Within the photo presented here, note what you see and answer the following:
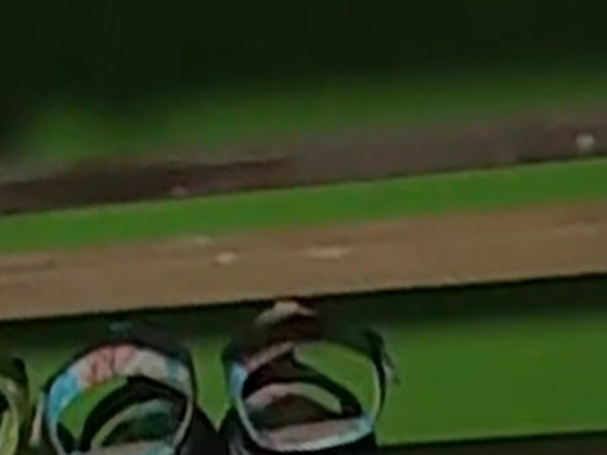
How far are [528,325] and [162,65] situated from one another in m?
0.400

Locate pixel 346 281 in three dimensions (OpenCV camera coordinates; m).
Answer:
(0.020, 0.026, 0.722)

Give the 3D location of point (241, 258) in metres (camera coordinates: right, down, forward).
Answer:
(-0.030, 0.015, 0.726)

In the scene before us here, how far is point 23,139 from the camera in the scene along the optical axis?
1236 mm

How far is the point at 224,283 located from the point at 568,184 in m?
0.249

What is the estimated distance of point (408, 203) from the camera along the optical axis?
0.888m

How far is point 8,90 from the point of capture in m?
1.184

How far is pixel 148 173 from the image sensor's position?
0.875 m

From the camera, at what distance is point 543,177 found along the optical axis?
0.874 meters

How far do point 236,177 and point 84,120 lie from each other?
13.88 inches

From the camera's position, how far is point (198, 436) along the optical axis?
95.6 centimetres

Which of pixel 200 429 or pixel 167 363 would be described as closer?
pixel 167 363

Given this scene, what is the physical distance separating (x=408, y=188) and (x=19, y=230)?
9.20 inches

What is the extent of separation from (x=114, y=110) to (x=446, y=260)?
0.596m

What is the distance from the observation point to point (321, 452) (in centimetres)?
75.8

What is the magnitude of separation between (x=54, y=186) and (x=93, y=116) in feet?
1.185

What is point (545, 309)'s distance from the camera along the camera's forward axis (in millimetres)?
1009

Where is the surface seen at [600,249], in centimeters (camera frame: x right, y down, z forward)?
(13.6, 1.0, 71.2)

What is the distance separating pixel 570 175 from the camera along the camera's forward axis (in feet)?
2.865

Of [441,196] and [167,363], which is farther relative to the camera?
[441,196]
